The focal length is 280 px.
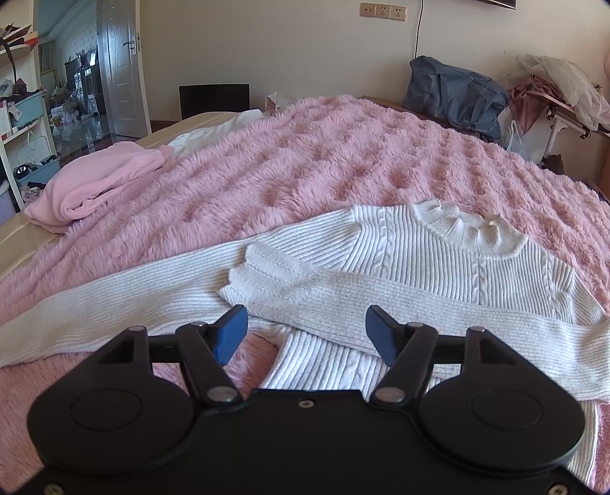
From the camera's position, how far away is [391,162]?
436 mm

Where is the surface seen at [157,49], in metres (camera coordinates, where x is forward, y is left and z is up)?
(1.714, 1.242, 1.643)

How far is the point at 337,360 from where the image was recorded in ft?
0.622

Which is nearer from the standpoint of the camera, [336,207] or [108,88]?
[336,207]

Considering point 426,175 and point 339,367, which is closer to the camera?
point 339,367

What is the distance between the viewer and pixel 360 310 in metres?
0.222

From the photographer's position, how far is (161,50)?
1710 mm

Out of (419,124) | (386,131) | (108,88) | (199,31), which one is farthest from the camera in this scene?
(108,88)

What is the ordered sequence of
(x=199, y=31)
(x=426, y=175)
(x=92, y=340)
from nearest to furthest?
(x=92, y=340)
(x=426, y=175)
(x=199, y=31)

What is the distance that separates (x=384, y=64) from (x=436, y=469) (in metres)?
1.670

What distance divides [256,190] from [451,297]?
0.254 m

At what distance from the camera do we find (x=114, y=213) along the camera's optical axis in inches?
12.41

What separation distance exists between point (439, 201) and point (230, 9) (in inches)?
77.65

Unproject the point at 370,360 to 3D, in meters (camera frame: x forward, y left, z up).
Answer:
(0.191, -0.047, -0.084)

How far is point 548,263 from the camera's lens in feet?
0.845

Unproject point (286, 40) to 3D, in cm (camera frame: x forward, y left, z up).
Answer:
(140.9, 12.0, 125.7)

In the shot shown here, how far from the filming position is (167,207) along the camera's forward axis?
0.311m

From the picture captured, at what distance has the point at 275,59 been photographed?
1.507 m

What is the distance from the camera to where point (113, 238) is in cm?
27.1

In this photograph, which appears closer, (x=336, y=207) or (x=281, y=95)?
(x=336, y=207)

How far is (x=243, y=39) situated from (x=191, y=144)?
144.8 cm

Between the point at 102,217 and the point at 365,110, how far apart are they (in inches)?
24.97

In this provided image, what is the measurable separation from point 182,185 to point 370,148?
31.2cm
